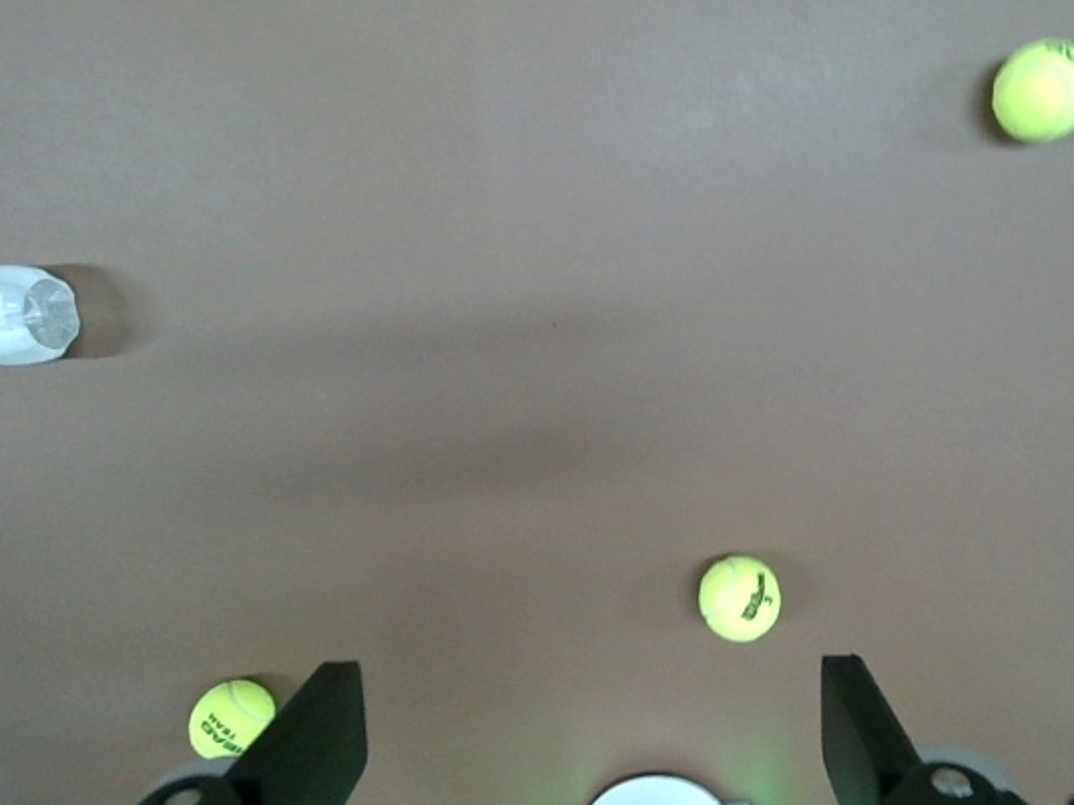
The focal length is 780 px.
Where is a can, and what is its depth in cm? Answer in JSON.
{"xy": [35, 316], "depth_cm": 57.4}
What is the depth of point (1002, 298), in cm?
62.7
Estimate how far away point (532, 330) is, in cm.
63.2
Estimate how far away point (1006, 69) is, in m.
0.554
